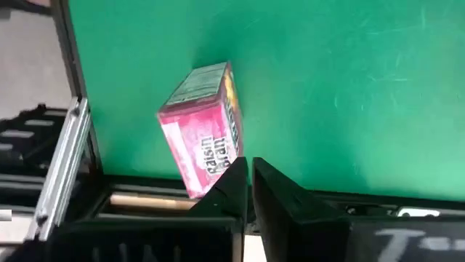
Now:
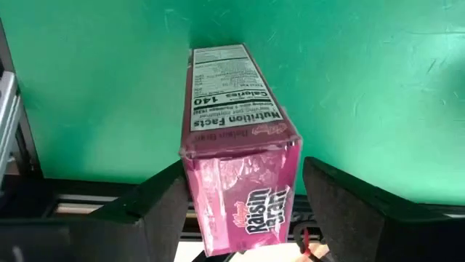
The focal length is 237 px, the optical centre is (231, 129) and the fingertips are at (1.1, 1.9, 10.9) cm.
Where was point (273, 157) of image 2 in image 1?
[207, 113]
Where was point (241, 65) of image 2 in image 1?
[213, 73]
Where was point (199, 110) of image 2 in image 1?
[175, 96]
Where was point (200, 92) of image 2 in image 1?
[182, 88]
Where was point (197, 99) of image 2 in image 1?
[178, 92]
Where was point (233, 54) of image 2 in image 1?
[215, 68]
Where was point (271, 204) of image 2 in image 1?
[216, 148]
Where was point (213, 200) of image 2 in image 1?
[180, 146]
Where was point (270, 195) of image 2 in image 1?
[213, 141]
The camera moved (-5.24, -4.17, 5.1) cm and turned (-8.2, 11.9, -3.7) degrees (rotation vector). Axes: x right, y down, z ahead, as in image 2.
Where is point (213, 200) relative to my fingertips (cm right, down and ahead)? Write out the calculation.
In image 1: (180, 146)
Lens distortion: small
Without the rotation = (180, 146) rotated by (8.2, -11.9, 3.7) degrees = (125, 107)
Shift in y = 107 − 200 = -93 px
Pixels from centre = 107 − 129 = -22 px
Depth = (focal length × move down − pixels from centre × move ahead) ÷ shift = (237 × (-4.17) − (-22) × 5.1) ÷ (-93) = (-988.29 − (-112.2)) ÷ (-93) = -876.09 ÷ (-93) = 9.4 cm
Right of the camera = (x − centre x) × depth ÷ focal length = (213 − 231) × 9.4 ÷ 237 = -0.7 cm
Down from the camera = (y − centre y) × depth ÷ focal length = (200 − 129) × 9.4 ÷ 237 = 2.8 cm
Offset = (right, down, depth) − fingertips = (-0.7, 2.8, 9.4) − (1.1, 1.9, 10.9) = (-1.8, 0.9, -1.5) cm
Between the fingers? yes
